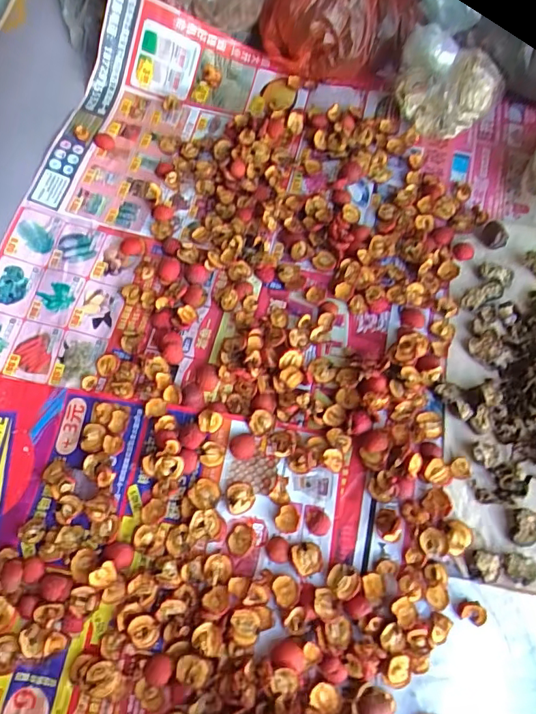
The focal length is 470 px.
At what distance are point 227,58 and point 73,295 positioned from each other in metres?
0.335

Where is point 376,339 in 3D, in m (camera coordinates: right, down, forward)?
(0.101, -0.016, 0.432)

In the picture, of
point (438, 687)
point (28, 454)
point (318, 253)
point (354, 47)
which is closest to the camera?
point (438, 687)

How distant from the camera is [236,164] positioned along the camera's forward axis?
0.495 meters

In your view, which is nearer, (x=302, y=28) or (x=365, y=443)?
(x=365, y=443)

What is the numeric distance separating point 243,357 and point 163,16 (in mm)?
414

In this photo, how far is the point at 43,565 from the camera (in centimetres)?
35.5

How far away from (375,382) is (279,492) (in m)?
0.122

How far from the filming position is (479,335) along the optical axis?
0.427 meters

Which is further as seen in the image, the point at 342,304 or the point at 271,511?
the point at 342,304

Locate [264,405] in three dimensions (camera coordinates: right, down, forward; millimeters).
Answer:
(-3, 42, 397)

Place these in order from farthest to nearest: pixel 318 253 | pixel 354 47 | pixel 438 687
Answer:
1. pixel 354 47
2. pixel 318 253
3. pixel 438 687

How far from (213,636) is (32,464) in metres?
0.201

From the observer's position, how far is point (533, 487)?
0.387m

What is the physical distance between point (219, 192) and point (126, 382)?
0.730 feet

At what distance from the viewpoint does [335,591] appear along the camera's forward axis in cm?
34.5

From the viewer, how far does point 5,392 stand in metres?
0.411

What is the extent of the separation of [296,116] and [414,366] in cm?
31.0

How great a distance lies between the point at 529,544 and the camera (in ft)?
1.194

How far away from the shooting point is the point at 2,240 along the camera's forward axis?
1.467 feet

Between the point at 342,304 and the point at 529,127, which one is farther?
the point at 529,127

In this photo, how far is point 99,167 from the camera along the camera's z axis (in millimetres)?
494

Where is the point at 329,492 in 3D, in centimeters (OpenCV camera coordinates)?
(5.0, 11.0, 37.9)
